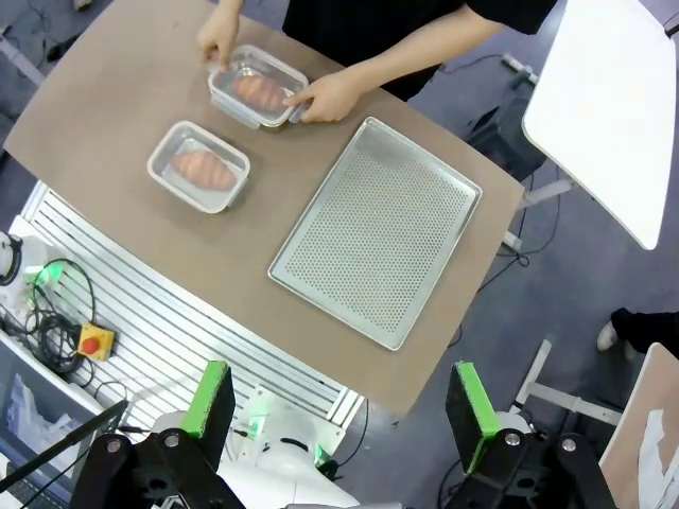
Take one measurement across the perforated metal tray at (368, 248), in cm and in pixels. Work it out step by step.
Actual size ≈ 30.3 cm
Edges: (316, 194), (441, 270)
Size in the image = √((441 - 316)² + (270 - 194)²) = 146 px
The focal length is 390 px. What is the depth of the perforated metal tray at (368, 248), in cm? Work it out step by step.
Depth = focal length × actual size / size in the image = 390 × 30.3 / 146 = 80.9 cm
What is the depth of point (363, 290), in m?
0.770
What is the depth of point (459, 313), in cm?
79.7
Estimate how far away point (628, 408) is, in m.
0.970
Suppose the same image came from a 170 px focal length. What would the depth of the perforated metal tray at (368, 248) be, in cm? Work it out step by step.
Depth = focal length × actual size / size in the image = 170 × 30.3 / 146 = 35.3 cm
